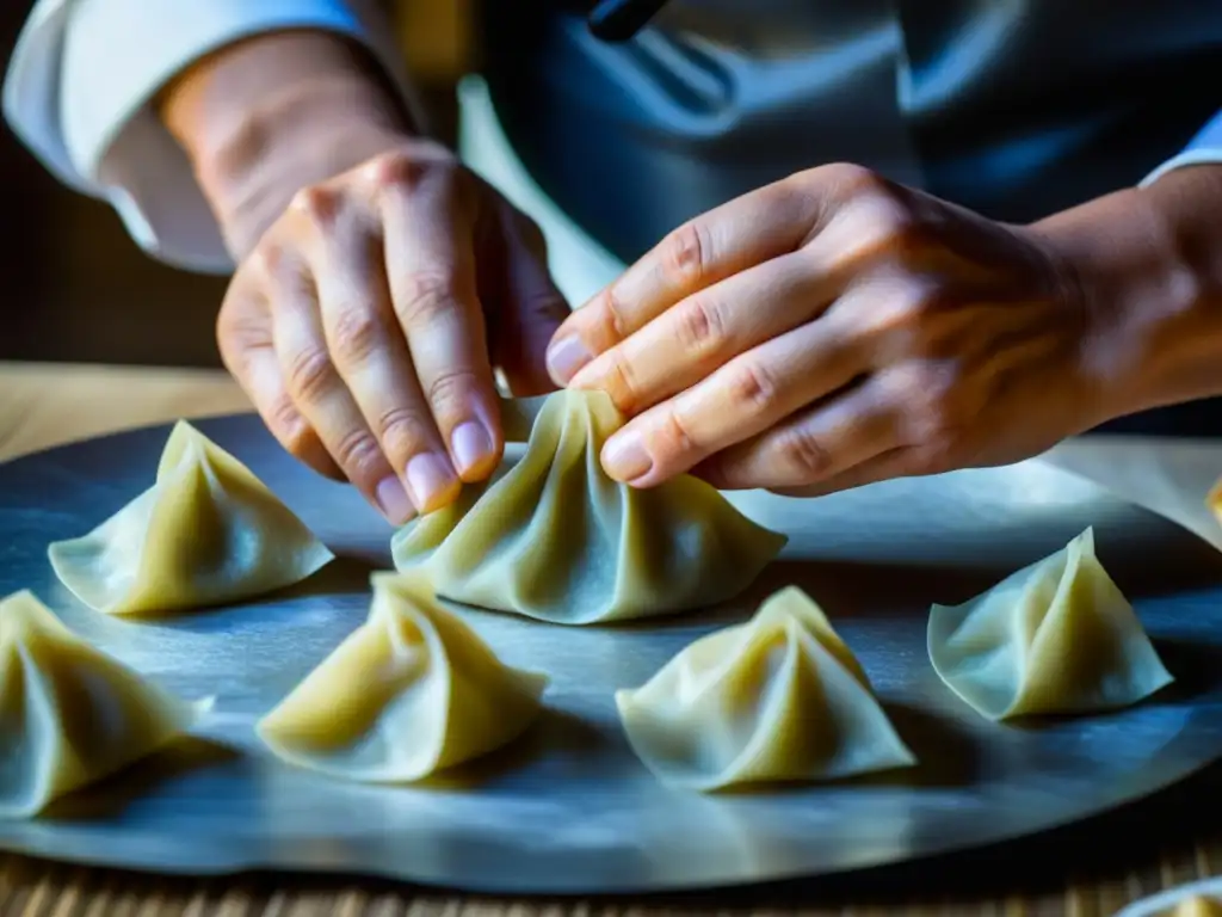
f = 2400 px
Operator: At what distance from the camera does the dumpling at column 586, row 530 appear? Answer in centimetres. Round it. Digits only.
Robot: 66
Operator: Can u tell how long the dumpling at column 586, row 530 is
Answer in centimetres. Round it. Digits only.
Robot: 10
